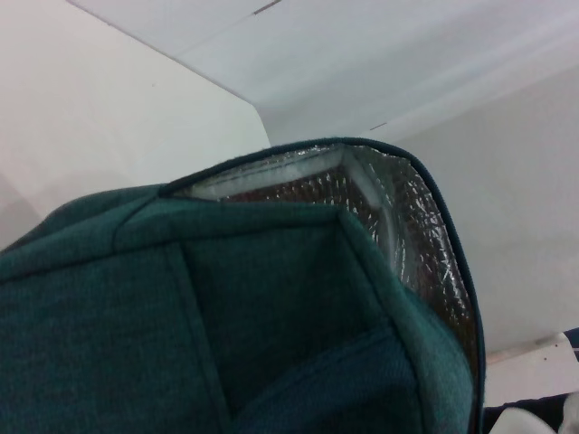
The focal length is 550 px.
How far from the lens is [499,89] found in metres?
1.24

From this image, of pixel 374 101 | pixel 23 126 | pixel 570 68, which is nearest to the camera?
pixel 23 126

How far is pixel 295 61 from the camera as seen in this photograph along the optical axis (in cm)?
71.0

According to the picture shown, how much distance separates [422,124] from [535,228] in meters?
0.38

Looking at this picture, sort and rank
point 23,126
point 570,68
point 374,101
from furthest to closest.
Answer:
point 570,68
point 374,101
point 23,126

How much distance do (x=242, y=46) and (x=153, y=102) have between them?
15.5 cm

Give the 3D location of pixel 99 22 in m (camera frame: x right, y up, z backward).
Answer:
(-0.156, 0.168, -0.472)

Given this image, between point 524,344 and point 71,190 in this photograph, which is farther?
point 524,344

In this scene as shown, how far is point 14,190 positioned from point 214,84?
42.8 centimetres

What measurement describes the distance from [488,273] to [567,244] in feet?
0.64

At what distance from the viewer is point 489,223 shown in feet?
4.52

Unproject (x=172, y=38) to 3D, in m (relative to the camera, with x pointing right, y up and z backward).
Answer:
(-0.110, 0.179, -0.547)

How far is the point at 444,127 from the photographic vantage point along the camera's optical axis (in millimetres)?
1359

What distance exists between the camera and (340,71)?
797mm

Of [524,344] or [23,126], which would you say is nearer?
[23,126]

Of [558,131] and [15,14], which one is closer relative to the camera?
[15,14]

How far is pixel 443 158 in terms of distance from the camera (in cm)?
137.1

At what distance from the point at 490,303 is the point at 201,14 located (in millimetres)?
1151

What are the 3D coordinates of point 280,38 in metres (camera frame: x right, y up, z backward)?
(-0.004, 0.205, -0.626)

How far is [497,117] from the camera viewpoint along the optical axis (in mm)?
1329

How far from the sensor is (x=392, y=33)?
28.40 inches

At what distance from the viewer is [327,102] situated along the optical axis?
0.91 metres

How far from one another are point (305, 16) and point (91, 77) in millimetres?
264
